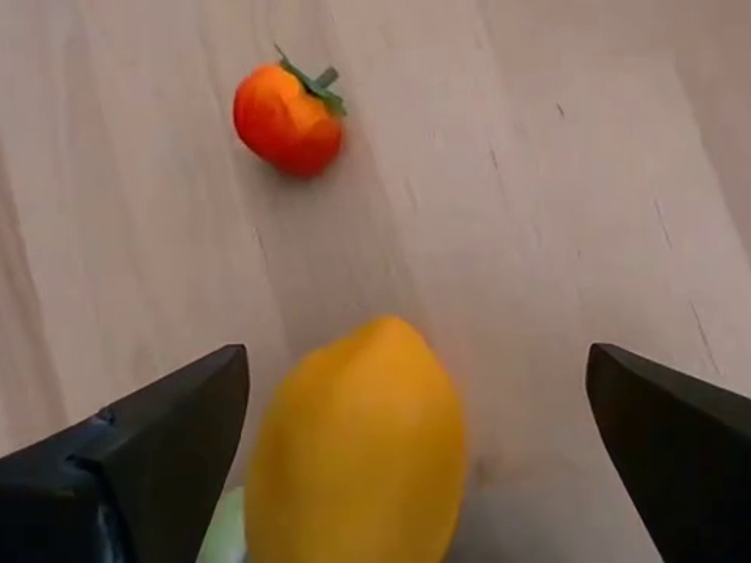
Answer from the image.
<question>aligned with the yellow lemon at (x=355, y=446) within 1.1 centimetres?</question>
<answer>No.</answer>
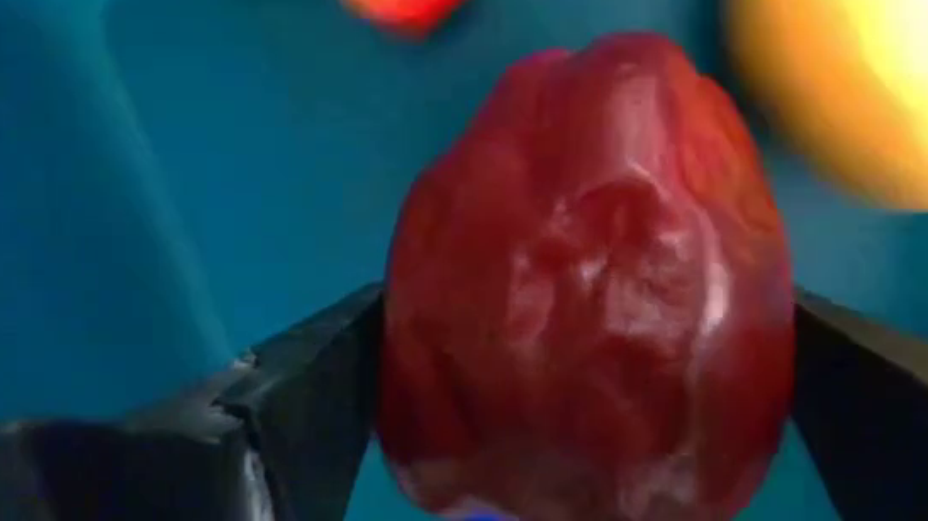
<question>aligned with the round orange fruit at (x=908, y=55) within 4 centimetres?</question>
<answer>No.</answer>
